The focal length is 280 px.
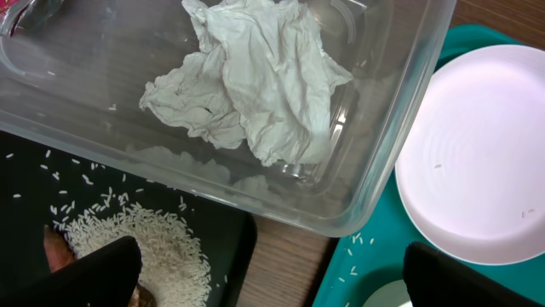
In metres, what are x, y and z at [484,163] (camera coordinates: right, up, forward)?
(0.195, -0.008, 0.252)

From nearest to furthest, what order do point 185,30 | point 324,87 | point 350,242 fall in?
point 324,87
point 185,30
point 350,242

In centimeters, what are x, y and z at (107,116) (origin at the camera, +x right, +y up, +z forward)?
(-14.1, 3.3, 23.4)

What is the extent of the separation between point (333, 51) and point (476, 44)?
12.8 cm

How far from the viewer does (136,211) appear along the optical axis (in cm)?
24.2

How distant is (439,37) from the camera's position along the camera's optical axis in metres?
0.137

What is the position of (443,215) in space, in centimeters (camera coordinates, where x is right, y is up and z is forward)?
(15.7, -5.6, 25.3)

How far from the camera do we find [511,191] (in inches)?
10.01

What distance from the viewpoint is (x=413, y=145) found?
246 mm

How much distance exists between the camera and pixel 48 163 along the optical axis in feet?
0.775

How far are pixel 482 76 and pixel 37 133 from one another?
15.47 inches

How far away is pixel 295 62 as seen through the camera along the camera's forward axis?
20.8 centimetres

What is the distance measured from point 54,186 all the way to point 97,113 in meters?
0.075

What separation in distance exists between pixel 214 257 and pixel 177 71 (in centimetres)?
16.4

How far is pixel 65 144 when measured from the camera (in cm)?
23.4

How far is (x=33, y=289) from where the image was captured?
0.059m

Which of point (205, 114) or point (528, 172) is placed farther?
point (528, 172)

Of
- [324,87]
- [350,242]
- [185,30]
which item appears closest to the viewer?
[324,87]

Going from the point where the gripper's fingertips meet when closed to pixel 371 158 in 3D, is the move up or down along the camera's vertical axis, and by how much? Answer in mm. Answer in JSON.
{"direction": "up", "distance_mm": 32}

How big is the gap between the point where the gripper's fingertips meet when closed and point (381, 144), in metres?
0.091

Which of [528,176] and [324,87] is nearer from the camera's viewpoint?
[324,87]

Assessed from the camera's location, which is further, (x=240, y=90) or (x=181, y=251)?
(x=181, y=251)

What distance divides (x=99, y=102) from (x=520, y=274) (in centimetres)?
42.0

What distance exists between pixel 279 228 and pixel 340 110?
0.390ft

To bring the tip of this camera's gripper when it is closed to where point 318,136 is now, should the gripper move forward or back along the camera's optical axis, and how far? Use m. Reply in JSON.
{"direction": "forward", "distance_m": 0.112}

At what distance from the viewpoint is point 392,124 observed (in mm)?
148

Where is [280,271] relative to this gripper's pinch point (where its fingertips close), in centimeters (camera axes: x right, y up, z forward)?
(0.8, -7.5, 16.2)
